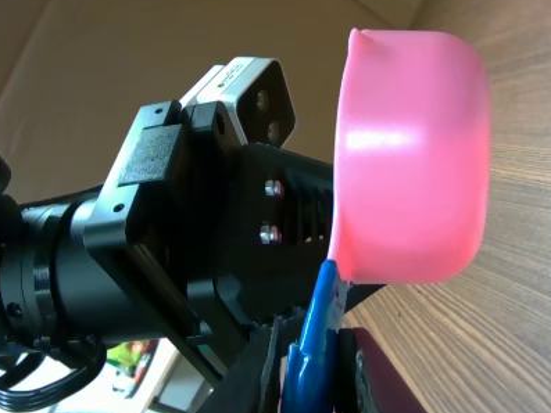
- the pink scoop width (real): 0.04 metres
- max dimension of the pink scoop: 0.07 metres
